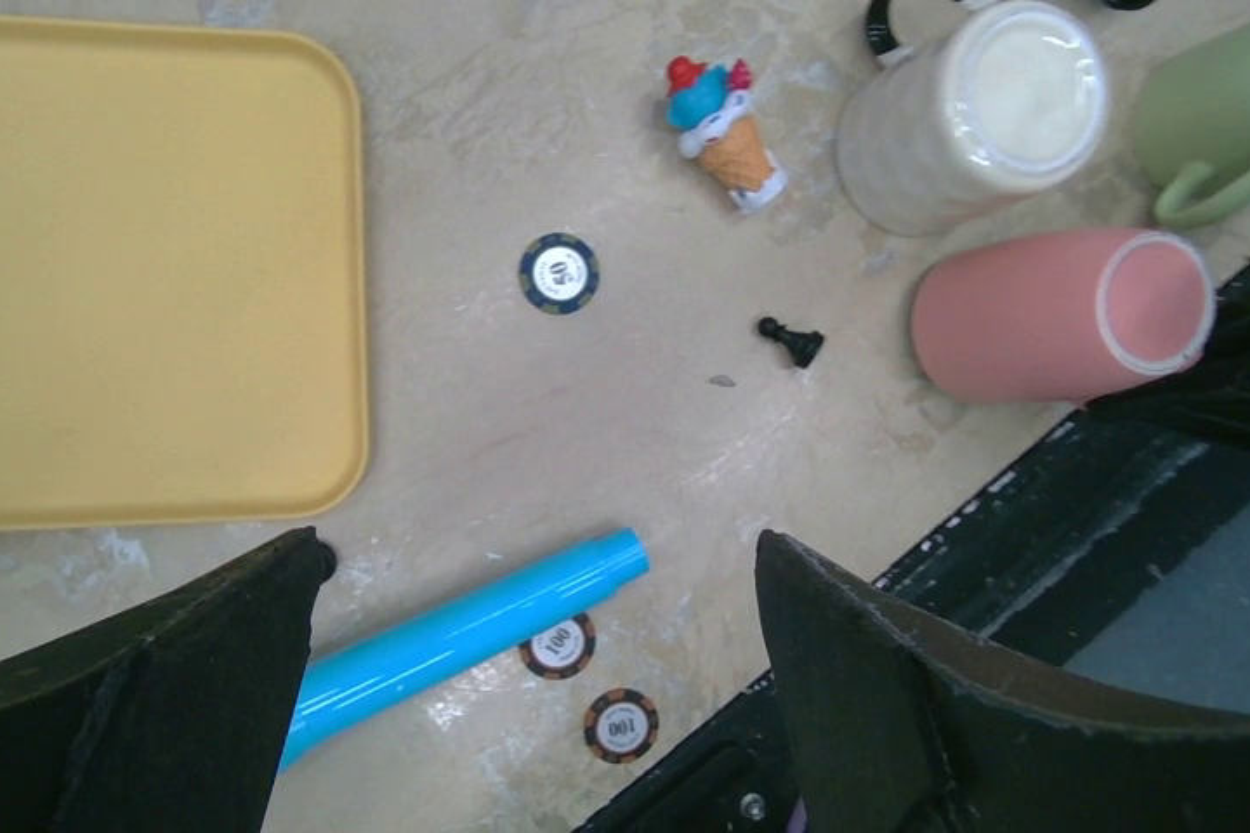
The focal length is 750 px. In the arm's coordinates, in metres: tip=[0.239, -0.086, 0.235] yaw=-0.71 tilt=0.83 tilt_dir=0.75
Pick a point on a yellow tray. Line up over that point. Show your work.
Yellow tray: at (98, 304)
Spot straight below the gripper: (499, 463)
Offset right in the image ~ -0.182 m
Offset up in the image ~ 0.074 m
Image right, in the arm's axes = (cos(yaw), sin(yaw)) = (cos(-0.71), sin(-0.71)) = (0.758, -0.652)
Image up, in the arm's axes = (-sin(yaw), cos(yaw)) = (0.652, 0.758)
Move = offset right * image right + offset up * image up = -0.182 * (0.758, -0.652) + 0.074 * (0.652, 0.758) = (-0.090, 0.175) m
New position = tip + move = (0.239, -0.086) + (-0.090, 0.175) = (0.149, 0.089) m
Distance to move = sqrt((-0.090)**2 + 0.175**2) = 0.197 m
Already lined up (within 0.02 m)? 0.197 >= 0.02, so no
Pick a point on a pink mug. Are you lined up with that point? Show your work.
Pink mug: at (1070, 313)
Spot straight below the gripper: (499, 463)
Offset right in the image ~ 0.229 m
Offset up in the image ~ 0.069 m
Image right, in the arm's axes = (cos(yaw), sin(yaw)) = (cos(-0.71), sin(-0.71)) = (0.758, -0.652)
Image up, in the arm's axes = (-sin(yaw), cos(yaw)) = (0.652, 0.758)
Move = offset right * image right + offset up * image up = 0.229 * (0.758, -0.652) + 0.069 * (0.652, 0.758) = (0.219, -0.097) m
New position = tip + move = (0.239, -0.086) + (0.219, -0.097) = (0.458, -0.183) m
Distance to move = sqrt(0.219**2 + (-0.097)**2) = 0.240 m
Lined up (within 0.02 m)? 0.240 >= 0.02, so no
